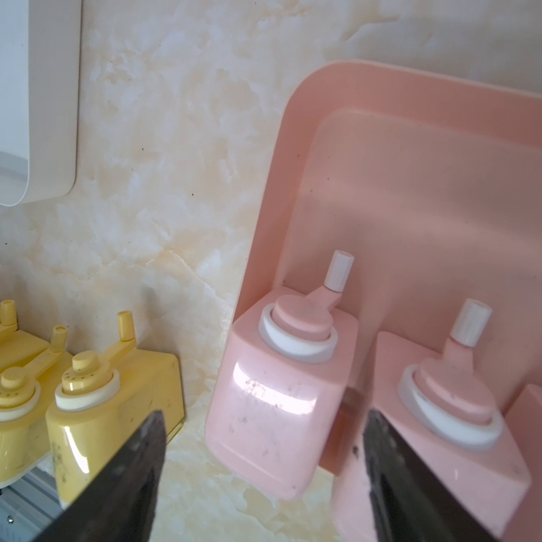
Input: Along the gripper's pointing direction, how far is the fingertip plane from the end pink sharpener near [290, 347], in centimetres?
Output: approximately 3.2 cm
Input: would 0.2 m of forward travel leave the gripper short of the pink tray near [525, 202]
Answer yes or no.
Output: no
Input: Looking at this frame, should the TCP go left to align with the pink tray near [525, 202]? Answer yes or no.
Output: no
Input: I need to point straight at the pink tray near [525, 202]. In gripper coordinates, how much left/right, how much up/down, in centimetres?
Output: 12.5 cm to the right, 4.6 cm up
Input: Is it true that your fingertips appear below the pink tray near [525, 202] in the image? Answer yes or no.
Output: yes
